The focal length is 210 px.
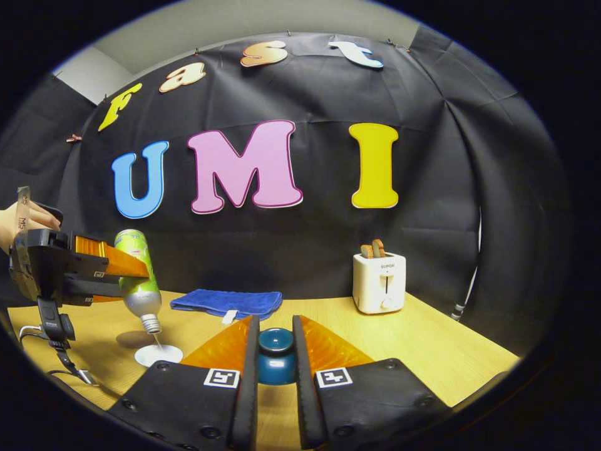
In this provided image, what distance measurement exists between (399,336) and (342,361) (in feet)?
1.253

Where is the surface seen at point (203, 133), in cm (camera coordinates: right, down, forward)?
(-35.4, -40.3, 62.9)

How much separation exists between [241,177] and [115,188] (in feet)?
2.150

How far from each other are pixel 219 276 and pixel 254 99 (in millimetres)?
792

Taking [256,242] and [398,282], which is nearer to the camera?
[398,282]

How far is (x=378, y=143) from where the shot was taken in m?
0.575

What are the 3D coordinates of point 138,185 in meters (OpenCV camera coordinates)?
(-0.680, -0.206, 0.640)

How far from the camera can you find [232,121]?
62.8 centimetres

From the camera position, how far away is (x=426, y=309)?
441 millimetres

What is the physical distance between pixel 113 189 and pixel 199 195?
0.513 metres

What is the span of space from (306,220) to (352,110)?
18.65 inches

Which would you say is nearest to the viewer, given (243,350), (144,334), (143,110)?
(243,350)

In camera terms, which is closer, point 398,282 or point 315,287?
point 398,282

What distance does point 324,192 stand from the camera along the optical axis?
24.80 inches

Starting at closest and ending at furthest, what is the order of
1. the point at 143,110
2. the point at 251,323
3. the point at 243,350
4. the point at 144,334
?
the point at 243,350, the point at 251,323, the point at 144,334, the point at 143,110

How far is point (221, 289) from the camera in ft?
2.333

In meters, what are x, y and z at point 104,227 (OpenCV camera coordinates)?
(-0.949, 0.002, 0.637)

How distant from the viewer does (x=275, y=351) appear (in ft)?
0.305

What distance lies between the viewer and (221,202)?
0.654 m

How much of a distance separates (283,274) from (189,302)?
0.365 metres

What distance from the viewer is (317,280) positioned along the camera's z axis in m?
0.690

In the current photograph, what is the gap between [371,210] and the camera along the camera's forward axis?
62.7cm

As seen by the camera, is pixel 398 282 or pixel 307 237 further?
pixel 307 237
